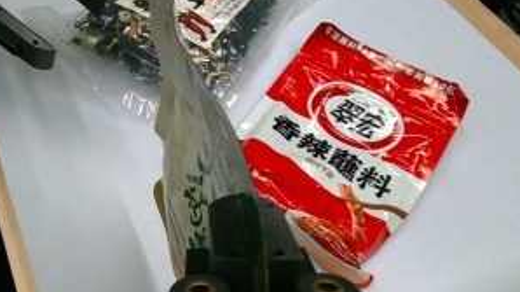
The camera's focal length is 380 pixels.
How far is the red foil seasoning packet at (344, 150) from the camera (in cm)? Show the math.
True span ≈ 15.3 cm
Endpoints: (259, 103), (419, 193)
Apparent span = √((419 - 259)² + (193 - 103)²) = 184 px
Distance = focal length · true span / apparent span = 380 · 15.3 / 184 = 31.6 cm
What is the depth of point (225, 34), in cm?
35.7
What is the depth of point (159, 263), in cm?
27.5
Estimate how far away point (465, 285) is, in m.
0.285
